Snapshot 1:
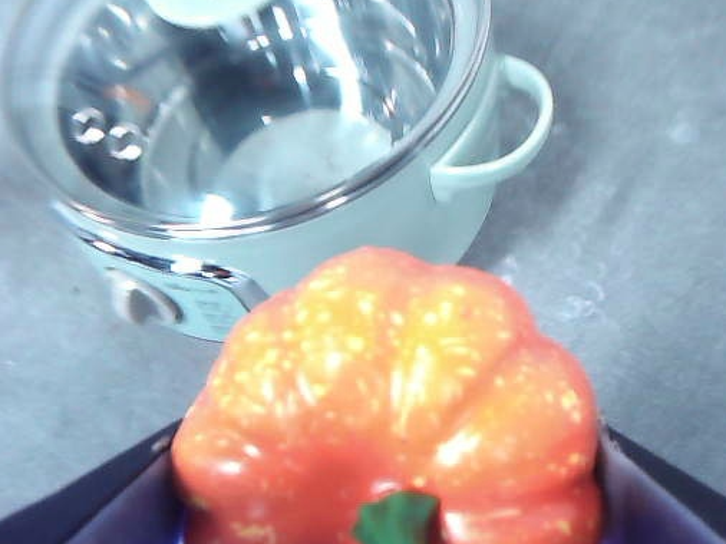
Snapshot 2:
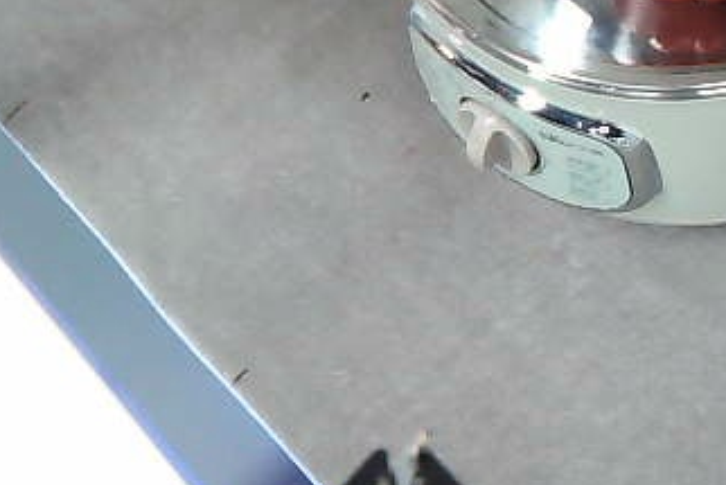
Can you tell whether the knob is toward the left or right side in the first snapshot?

left

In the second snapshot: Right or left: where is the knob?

right

